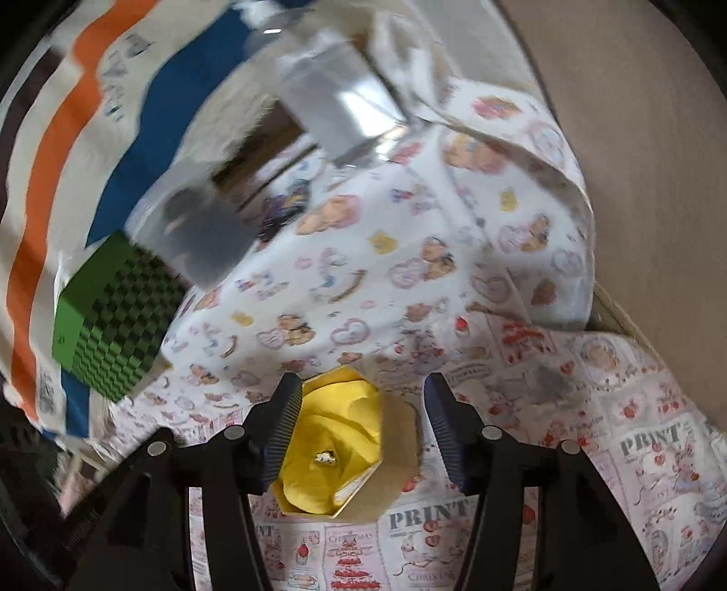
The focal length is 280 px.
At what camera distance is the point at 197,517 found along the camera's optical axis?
23.4 centimetres

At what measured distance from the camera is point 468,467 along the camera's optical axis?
6.5cm

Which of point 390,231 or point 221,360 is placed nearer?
point 390,231

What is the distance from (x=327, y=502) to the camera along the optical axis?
14.2 cm

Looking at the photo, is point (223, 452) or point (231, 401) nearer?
point (223, 452)

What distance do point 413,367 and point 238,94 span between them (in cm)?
28.9

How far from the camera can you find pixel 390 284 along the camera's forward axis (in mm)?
217

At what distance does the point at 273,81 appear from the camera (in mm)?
173

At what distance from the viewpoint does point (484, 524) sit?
0.042m

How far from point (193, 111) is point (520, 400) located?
1.201ft

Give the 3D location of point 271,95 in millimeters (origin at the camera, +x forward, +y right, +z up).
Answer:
(182, -80, 184)

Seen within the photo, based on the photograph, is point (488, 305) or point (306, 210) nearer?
point (306, 210)

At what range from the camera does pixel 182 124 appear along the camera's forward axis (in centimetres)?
17.8

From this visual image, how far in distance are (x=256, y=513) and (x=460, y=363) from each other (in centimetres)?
24.6

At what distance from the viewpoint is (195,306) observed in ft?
0.766

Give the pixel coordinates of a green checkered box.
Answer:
(114, 314)

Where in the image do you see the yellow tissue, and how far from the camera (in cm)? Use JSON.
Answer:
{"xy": [332, 423], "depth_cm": 21.3}

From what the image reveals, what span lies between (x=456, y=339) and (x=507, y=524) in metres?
0.198

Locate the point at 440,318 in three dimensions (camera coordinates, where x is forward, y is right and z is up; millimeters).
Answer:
(245, 69, -11)
